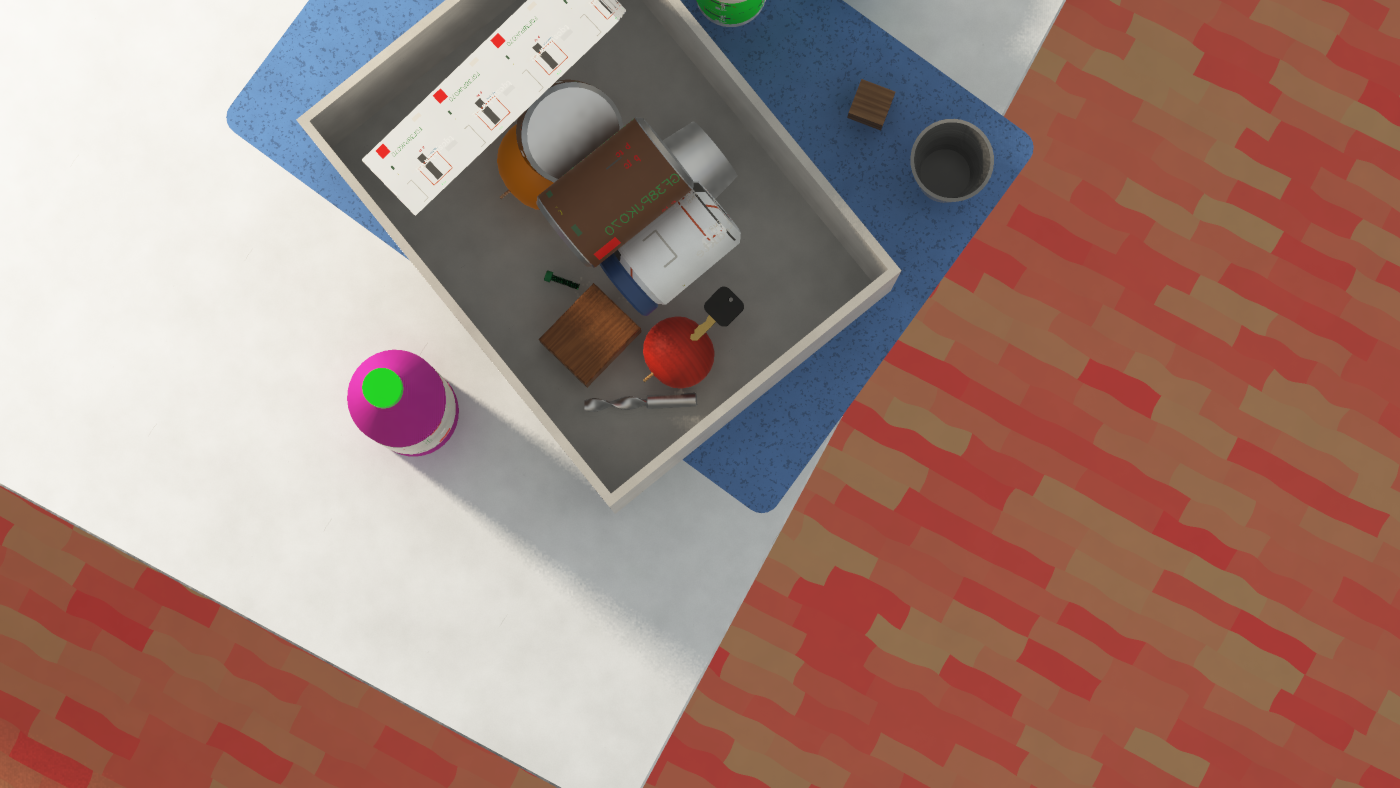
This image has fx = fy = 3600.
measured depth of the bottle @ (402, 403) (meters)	2.79
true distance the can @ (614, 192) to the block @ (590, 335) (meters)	0.18
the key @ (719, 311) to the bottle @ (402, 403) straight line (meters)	0.32
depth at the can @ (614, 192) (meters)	2.87
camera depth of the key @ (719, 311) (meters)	2.98
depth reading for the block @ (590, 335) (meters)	3.01
